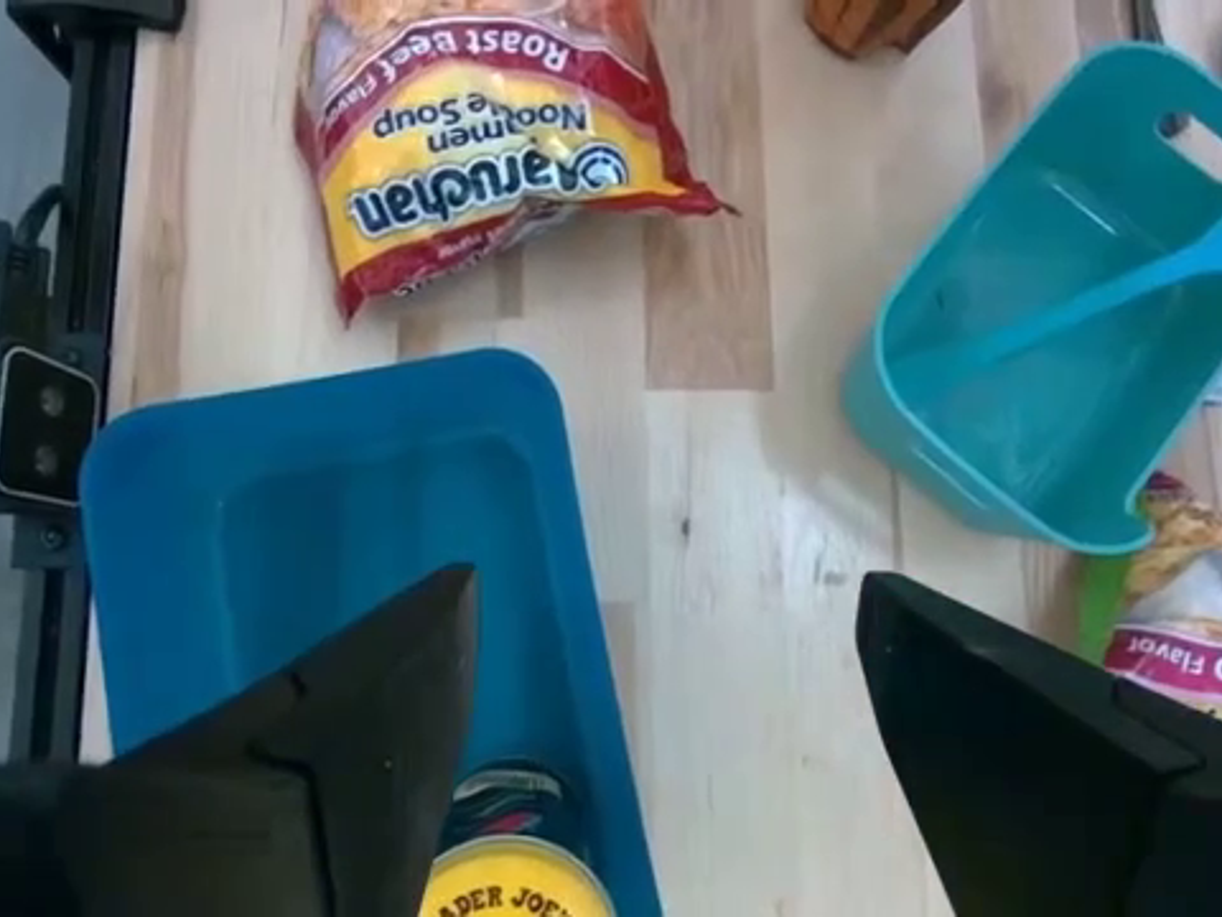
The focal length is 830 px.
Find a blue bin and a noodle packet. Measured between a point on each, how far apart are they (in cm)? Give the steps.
Blue bin: at (332, 520), depth: about 27.9 cm
Noodle packet: at (482, 141), depth: about 24.8 cm
Gap across the image: about 12.9 cm
Depth gap = 27.9 - 24.8 = 3.1 cm
Total distance = sqrt(gap across the image^2 + depth gap^2) = sqrt(12.9^2 + 3.1^2) = 13.3 cm
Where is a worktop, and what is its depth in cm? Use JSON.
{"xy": [762, 587], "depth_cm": 28.6}
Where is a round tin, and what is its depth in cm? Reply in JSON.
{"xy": [507, 864], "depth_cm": 16.8}
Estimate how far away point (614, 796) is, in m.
0.25
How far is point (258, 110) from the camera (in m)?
0.30
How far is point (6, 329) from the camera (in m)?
0.24
